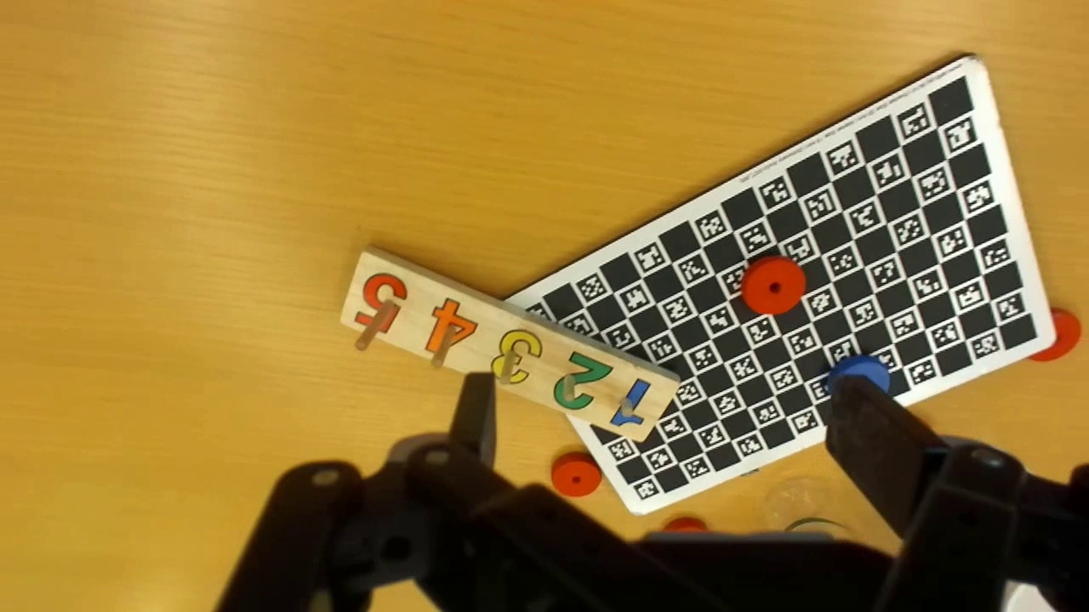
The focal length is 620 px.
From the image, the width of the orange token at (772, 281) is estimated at 3.8 centimetres.
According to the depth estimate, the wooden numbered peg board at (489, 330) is 38.9 centimetres from the camera.
